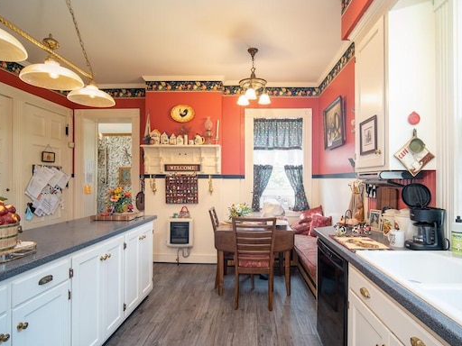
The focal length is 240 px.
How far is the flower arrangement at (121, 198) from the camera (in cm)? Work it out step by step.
Endpoints: (118, 185), (118, 213)
Actual size ≈ 29.3 cm
Size in the image = 213 − 185 = 28 px
Distance from the camera = focal length × actual size ÷ size in the image = 240 × 29.3 ÷ 28 = 251.1 cm
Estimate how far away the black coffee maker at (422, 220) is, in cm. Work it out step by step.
Endpoints: (421, 183), (427, 250)
Actual size ≈ 38.5 cm
Size in the image = √((427 − 421)² + (250 − 183)²) = 67 px
Distance from the camera = focal length × actual size ÷ size in the image = 240 × 38.5 ÷ 67 = 137.9 cm
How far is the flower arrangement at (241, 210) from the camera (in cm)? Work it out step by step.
Endpoints: (228, 214), (252, 210)
Actual size ≈ 30.2 cm
Size in the image = √((252 − 228)² + (214 − 210)²) = 24 px
Distance from the camera = focal length × actual size ÷ size in the image = 240 × 30.2 ÷ 24 = 302.0 cm
